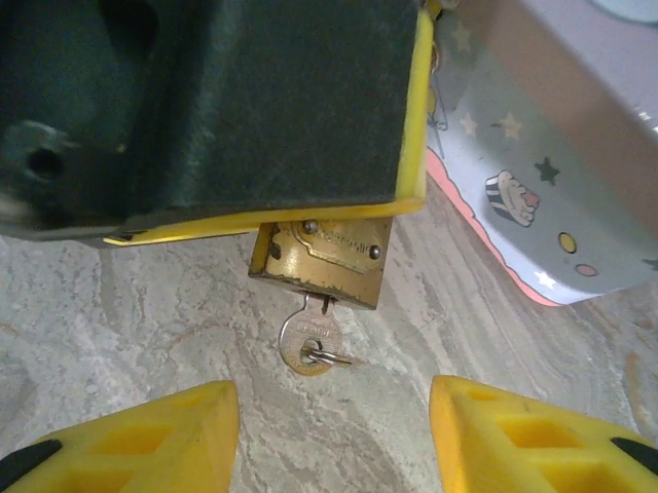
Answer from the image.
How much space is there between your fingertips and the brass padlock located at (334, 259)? 3.5 centimetres
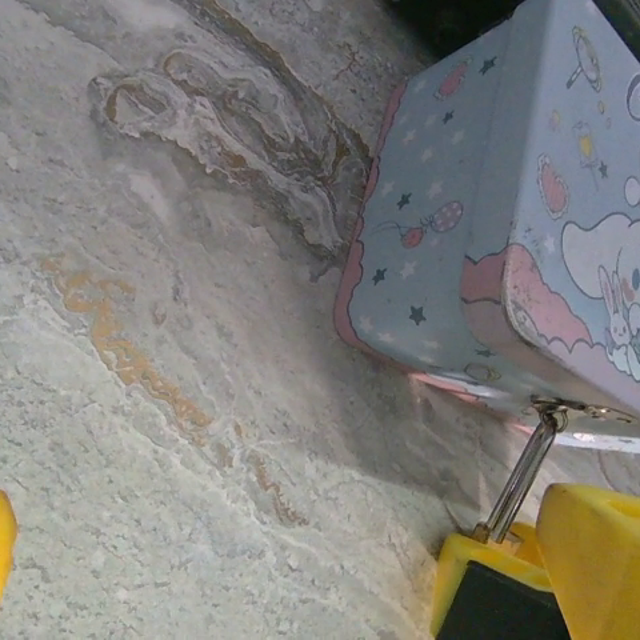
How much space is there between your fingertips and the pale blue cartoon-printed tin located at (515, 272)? 9.6 centimetres
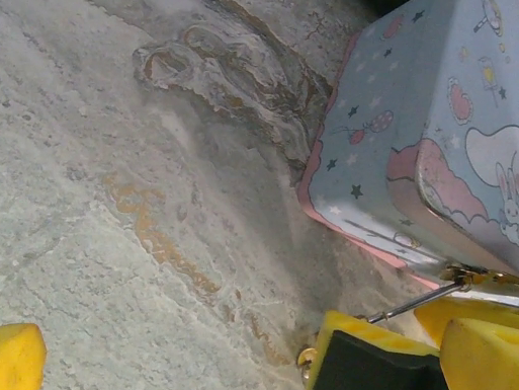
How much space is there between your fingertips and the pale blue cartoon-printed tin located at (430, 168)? 10.1 centimetres
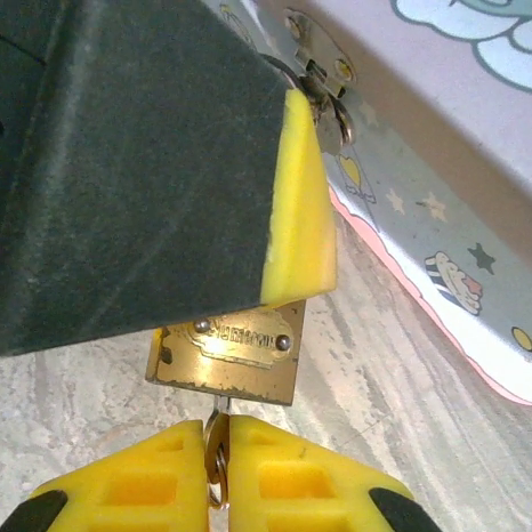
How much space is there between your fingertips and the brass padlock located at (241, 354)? 2.2 centimetres
